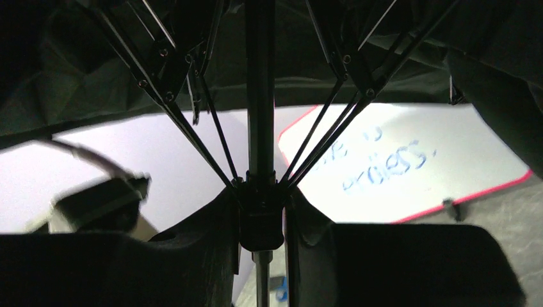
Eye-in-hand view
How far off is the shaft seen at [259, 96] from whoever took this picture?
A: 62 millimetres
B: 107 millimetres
B
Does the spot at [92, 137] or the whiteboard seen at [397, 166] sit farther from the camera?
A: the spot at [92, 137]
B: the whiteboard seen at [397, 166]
A
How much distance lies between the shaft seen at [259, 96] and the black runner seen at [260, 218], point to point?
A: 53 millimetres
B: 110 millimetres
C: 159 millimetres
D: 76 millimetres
A
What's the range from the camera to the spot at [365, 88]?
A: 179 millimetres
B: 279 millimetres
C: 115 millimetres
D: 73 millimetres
C
